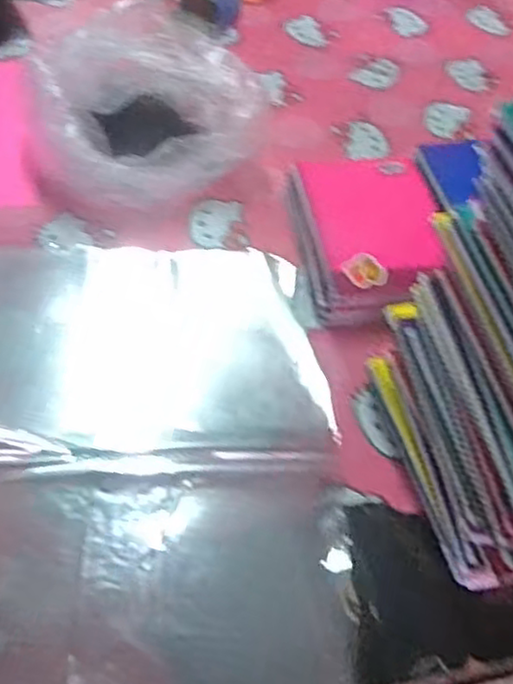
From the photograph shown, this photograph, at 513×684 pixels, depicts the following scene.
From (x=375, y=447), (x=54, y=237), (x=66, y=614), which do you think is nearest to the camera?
(x=66, y=614)

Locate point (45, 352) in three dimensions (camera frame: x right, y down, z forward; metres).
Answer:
(-0.231, 0.008, 0.742)

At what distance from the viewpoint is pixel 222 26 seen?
103.1cm

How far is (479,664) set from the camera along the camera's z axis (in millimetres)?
643

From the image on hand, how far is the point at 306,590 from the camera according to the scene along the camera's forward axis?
648 millimetres

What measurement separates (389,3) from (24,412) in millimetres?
911

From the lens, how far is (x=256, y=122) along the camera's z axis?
0.799 metres

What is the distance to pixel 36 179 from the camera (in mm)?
811

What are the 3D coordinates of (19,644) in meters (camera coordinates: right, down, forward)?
(-0.196, 0.241, 0.596)

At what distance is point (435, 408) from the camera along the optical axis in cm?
61.4

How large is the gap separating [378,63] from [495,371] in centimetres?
68.1

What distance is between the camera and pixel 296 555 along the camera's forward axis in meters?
0.660

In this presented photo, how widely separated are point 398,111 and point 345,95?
82 millimetres

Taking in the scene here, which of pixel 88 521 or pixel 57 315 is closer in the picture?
pixel 88 521

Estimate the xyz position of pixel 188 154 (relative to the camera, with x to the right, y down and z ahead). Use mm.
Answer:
(-83, -229, 802)

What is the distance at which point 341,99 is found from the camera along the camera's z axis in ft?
3.261

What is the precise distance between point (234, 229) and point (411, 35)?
521 mm

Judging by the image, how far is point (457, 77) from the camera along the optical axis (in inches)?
40.80

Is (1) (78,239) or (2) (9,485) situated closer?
(2) (9,485)

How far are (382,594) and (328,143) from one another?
1.867 feet

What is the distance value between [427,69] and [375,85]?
0.093 meters

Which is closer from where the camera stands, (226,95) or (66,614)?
(66,614)

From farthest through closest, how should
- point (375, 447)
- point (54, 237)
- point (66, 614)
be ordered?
point (54, 237), point (375, 447), point (66, 614)
